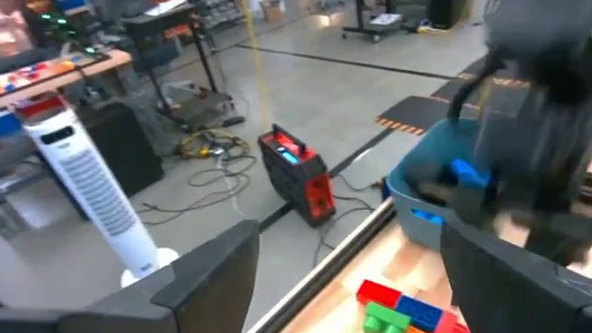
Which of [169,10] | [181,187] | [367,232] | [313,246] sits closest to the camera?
[367,232]

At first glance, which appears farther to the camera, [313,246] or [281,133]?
[281,133]

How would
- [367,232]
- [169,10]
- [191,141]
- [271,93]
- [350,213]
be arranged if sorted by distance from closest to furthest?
[367,232] → [350,213] → [169,10] → [191,141] → [271,93]

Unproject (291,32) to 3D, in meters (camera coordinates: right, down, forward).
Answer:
(-0.055, -1.986, 5.369)

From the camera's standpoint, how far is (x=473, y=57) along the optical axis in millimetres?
3349

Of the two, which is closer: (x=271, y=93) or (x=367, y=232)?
(x=367, y=232)

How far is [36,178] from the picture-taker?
2.943 metres

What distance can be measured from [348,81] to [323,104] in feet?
1.640

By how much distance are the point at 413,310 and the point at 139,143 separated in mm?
2386

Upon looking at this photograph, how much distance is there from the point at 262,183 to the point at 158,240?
2.325 ft

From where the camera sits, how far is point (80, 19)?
9.244 ft

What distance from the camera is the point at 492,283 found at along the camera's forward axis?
7.6 centimetres

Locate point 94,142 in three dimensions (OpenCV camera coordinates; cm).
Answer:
(-124.8, -14.8, 231.5)

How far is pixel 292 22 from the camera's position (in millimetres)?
5802

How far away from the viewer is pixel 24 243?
2380 mm

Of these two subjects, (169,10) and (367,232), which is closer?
(367,232)

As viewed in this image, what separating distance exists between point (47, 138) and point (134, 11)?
5.807 ft

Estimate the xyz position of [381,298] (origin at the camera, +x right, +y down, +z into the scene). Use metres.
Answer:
(0.129, 0.198, 0.530)

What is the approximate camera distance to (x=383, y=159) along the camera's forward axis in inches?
91.20

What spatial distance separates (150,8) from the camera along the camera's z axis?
2834mm

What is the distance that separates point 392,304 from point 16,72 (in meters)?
3.064

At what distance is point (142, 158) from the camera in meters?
2.572

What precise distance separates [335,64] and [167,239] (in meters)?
2.662
